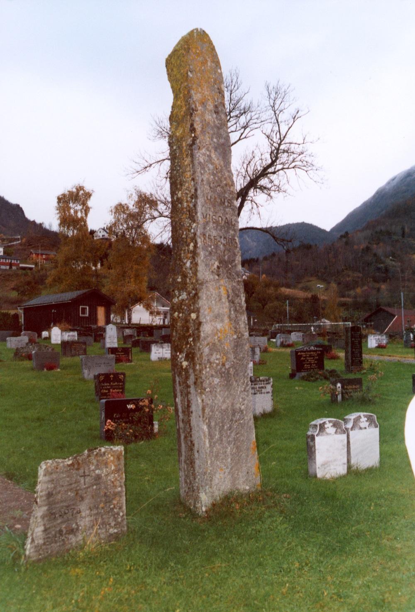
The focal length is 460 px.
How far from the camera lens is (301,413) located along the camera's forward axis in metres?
10.8

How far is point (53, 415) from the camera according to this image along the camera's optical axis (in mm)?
10602

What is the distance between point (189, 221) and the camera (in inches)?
197

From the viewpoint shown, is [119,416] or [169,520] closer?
[169,520]

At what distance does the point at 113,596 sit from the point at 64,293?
4230 cm

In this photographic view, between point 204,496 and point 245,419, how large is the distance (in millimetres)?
908

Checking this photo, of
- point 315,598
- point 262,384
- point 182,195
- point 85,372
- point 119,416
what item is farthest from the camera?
point 85,372

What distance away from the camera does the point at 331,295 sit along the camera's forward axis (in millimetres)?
72438

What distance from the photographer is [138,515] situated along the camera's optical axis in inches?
194

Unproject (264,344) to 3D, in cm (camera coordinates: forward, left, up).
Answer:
(2858, -353, -238)

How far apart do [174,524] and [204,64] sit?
196 inches

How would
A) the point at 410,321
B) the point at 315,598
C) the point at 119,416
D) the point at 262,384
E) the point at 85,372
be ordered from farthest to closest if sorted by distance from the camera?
1. the point at 410,321
2. the point at 85,372
3. the point at 262,384
4. the point at 119,416
5. the point at 315,598

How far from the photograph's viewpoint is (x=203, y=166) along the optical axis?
5.01 meters

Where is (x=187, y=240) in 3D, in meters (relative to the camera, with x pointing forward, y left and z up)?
(5.00, 0.22, 0.72)

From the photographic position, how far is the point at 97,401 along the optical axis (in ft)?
40.1

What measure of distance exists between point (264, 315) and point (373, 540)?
60912 mm

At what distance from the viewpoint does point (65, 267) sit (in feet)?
168

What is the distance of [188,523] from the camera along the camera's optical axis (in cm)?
463

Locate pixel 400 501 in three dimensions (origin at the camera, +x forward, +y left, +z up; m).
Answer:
(5.26, -2.21, -2.23)

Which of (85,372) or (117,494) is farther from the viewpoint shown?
(85,372)

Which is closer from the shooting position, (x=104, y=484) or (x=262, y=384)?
(x=104, y=484)

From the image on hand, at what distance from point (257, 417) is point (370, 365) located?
887 centimetres

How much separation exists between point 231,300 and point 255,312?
6312 centimetres
